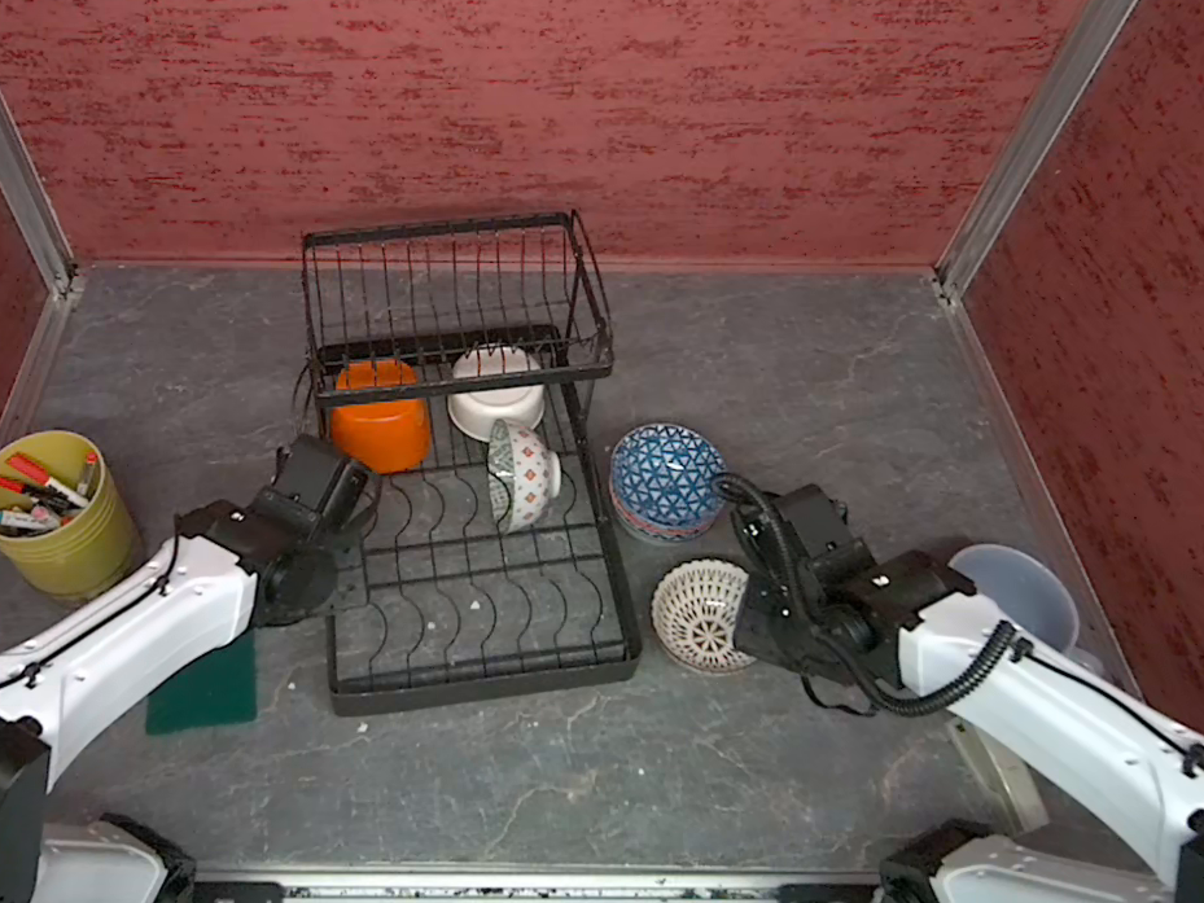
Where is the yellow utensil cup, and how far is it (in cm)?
(49, 498), 90.2 cm
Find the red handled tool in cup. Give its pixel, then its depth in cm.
(46, 502), 90.6 cm
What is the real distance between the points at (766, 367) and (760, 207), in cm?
21.0
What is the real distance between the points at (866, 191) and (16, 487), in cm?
102.8
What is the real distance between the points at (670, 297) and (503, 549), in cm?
44.6
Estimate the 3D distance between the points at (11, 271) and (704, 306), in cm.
87.0
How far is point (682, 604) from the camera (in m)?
0.919
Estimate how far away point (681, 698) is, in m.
0.883
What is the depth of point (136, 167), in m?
1.151
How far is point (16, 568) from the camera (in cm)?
87.2
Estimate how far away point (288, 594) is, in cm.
62.8
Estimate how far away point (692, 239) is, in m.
1.238
